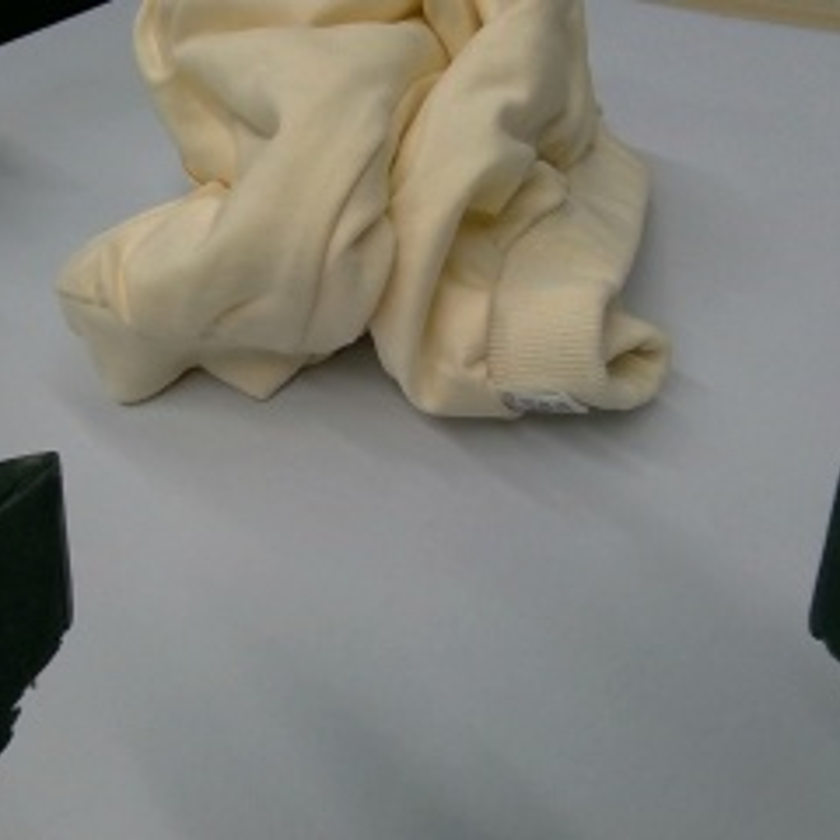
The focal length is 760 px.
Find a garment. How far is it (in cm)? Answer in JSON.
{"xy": [411, 208], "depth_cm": 18.3}
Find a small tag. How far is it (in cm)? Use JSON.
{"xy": [551, 400], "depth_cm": 18.9}
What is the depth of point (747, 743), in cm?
14.5
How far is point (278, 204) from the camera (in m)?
0.178
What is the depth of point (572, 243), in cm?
20.3
